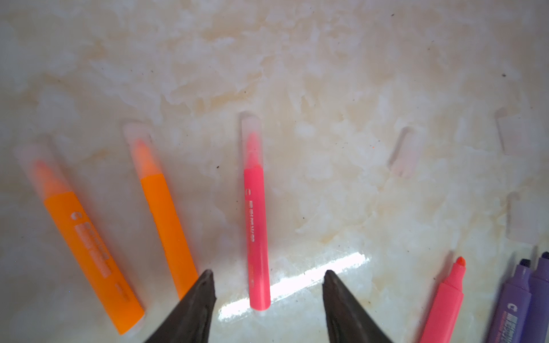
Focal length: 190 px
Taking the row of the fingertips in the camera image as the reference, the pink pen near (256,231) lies above it.
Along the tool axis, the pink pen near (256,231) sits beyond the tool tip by 1.8 inches.
